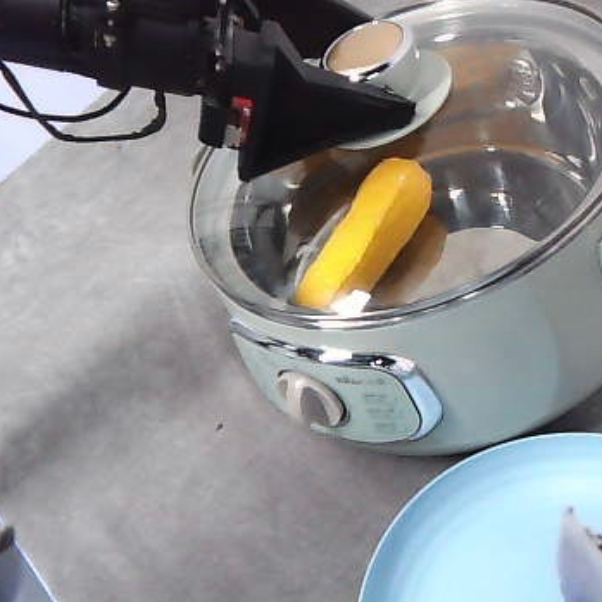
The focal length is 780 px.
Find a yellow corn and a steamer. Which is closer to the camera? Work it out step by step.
Yellow corn: pixel (364, 233), depth ~ 46.0 cm
Steamer: pixel (507, 368), depth ~ 36.7 cm
Comparison: 36.7 < 46.0
Closer to the camera: steamer
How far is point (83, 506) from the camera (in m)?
0.53
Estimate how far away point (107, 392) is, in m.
0.59
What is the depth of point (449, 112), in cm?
48.6
